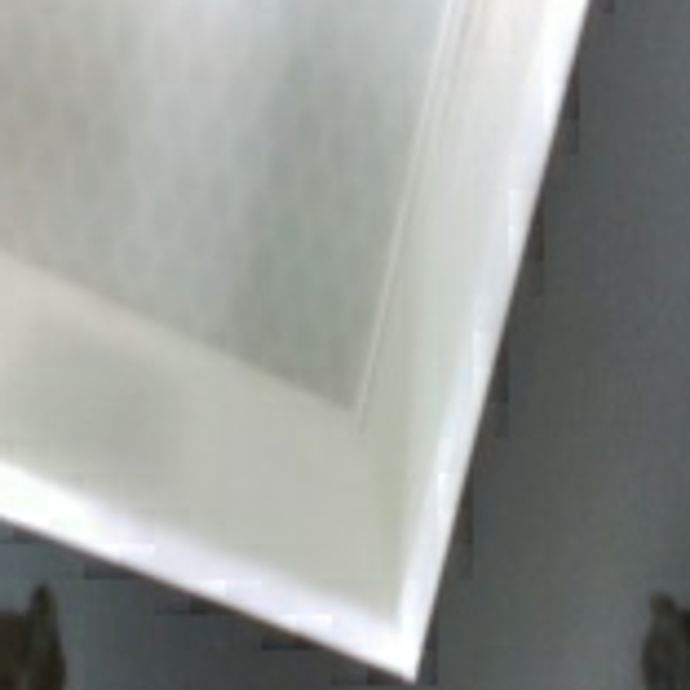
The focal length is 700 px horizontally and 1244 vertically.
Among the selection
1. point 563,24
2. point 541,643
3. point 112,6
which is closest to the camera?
point 563,24

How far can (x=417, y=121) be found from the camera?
0.437 feet

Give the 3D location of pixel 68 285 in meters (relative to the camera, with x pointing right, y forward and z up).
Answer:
(-0.053, 0.132, 0.006)

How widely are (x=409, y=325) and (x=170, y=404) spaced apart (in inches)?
1.71

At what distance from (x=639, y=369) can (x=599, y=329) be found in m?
0.011

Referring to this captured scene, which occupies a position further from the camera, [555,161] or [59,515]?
[555,161]

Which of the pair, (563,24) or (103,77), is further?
(103,77)

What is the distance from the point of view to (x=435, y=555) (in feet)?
0.338

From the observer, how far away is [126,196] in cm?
13.0

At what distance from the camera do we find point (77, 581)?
14.8 cm

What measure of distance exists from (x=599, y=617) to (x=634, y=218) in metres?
0.053

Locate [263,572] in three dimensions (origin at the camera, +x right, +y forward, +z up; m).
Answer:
(-0.012, 0.103, -0.019)

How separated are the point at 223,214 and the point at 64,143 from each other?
3.0 centimetres

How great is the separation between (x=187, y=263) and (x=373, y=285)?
0.037 meters

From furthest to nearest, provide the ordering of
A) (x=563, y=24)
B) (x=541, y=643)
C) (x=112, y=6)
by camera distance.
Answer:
(x=541, y=643), (x=112, y=6), (x=563, y=24)

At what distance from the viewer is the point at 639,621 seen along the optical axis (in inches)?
6.56

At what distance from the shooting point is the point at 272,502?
115 mm

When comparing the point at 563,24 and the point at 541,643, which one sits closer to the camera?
the point at 563,24

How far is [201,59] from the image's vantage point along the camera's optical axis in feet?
0.413

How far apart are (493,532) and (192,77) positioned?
0.085m

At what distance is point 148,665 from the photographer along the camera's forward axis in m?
0.154

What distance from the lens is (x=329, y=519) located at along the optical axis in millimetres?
117

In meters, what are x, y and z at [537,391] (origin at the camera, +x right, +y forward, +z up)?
(0.040, 0.150, -0.005)
